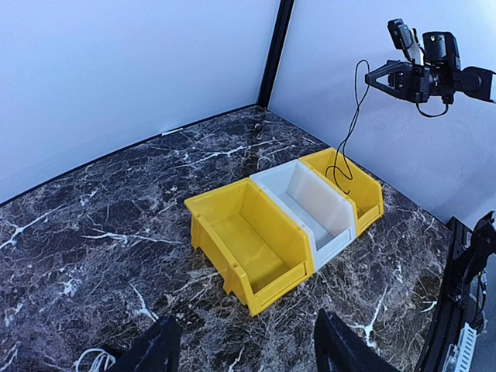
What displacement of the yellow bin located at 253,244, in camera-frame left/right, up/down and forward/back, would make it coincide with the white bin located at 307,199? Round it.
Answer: 0.11 m right; 0.07 m up; 0.07 m forward.
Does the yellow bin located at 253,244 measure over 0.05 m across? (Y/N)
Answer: Y.
